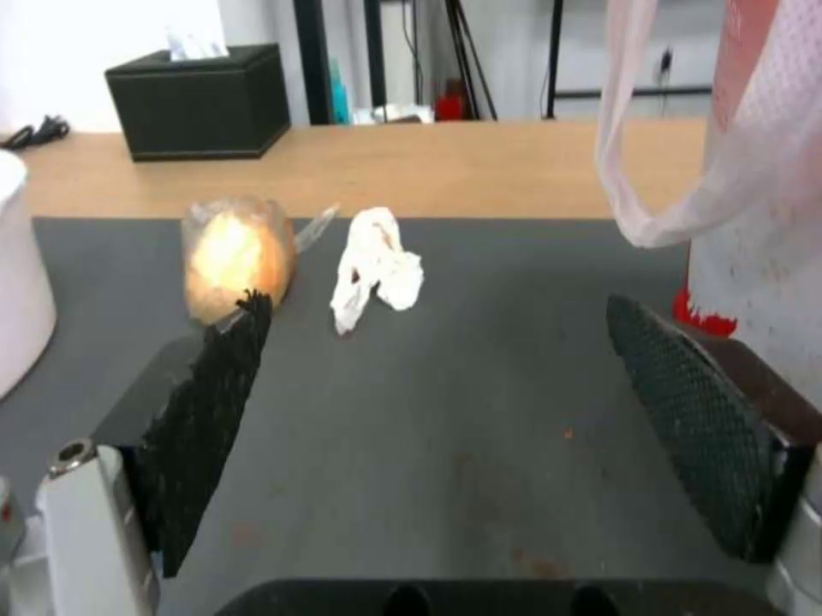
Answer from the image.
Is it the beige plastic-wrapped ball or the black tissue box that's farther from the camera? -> the black tissue box
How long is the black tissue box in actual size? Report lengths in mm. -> ~238 mm
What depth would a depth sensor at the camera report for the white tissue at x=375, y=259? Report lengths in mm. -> ~330 mm
